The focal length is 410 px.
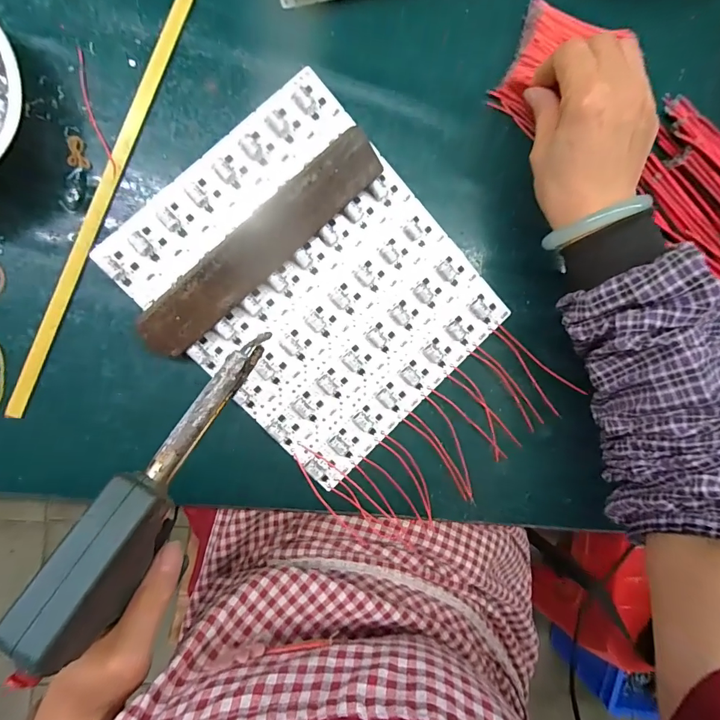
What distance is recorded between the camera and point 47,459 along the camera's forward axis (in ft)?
0.945

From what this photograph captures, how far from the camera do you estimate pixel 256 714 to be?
0.199m

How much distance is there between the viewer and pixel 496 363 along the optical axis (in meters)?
0.333

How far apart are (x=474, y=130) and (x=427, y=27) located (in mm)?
81

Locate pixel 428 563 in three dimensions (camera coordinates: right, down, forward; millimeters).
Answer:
(61, 181, 365)

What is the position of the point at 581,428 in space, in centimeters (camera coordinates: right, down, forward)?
(18.5, 5.7, 34.2)

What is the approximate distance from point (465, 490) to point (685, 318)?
19.1 centimetres

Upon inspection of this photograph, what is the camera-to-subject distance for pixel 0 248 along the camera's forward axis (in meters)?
0.272

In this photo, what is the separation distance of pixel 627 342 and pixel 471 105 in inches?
8.41

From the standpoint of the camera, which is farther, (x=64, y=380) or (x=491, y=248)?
(x=491, y=248)

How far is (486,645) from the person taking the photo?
349 mm

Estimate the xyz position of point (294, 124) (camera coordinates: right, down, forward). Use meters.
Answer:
(-0.047, -0.170, 0.295)

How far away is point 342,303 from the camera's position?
0.989ft

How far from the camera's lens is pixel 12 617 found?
17.5cm

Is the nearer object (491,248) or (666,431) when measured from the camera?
(666,431)

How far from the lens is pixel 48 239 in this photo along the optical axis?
27.6 centimetres

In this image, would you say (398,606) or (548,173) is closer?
(548,173)

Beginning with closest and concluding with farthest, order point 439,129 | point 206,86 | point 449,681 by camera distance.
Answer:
point 449,681
point 206,86
point 439,129

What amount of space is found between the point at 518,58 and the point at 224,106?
0.225 m

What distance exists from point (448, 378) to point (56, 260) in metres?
0.292

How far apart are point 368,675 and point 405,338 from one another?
8.37 inches

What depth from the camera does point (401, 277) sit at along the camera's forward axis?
12.47 inches

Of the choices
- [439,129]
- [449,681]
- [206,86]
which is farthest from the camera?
[439,129]
